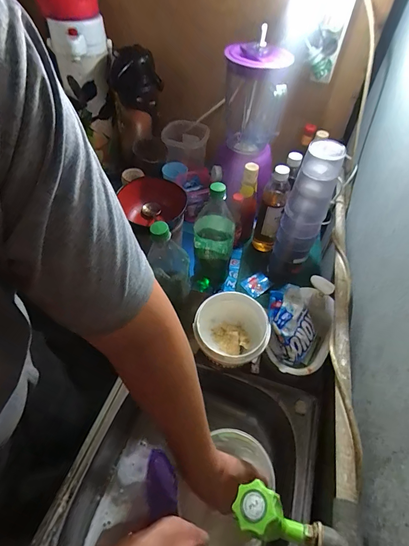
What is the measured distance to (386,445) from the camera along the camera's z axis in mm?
384

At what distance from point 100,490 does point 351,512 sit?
0.492 m

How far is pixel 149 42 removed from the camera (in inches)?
36.85

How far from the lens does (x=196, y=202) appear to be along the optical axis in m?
0.887

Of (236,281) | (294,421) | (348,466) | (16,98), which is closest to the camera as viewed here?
(16,98)

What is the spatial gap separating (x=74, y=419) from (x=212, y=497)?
42.8 centimetres

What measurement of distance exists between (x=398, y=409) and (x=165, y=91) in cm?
95.4

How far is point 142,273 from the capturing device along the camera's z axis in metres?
0.308

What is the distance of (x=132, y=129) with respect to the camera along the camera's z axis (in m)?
0.918

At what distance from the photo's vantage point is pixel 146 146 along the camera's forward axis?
3.033 ft

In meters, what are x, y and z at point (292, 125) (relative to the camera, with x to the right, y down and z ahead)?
(0.273, -0.455, 0.963)

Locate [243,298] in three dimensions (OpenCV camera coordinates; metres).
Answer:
(0.074, 0.049, 0.591)

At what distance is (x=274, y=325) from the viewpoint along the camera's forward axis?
565 mm

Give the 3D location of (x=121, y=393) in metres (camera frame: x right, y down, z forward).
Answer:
(-0.158, 0.230, 0.594)

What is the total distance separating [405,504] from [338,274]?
0.385m

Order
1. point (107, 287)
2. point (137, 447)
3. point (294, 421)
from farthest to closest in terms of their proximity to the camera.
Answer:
point (137, 447), point (294, 421), point (107, 287)

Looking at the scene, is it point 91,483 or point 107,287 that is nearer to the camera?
point 107,287

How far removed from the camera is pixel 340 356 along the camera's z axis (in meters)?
0.491

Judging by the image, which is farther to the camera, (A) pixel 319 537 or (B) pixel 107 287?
(A) pixel 319 537

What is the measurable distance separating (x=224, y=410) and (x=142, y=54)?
936 millimetres

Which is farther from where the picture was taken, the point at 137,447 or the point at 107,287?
the point at 137,447

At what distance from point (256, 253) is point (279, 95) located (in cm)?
37.7

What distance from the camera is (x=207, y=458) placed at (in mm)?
409
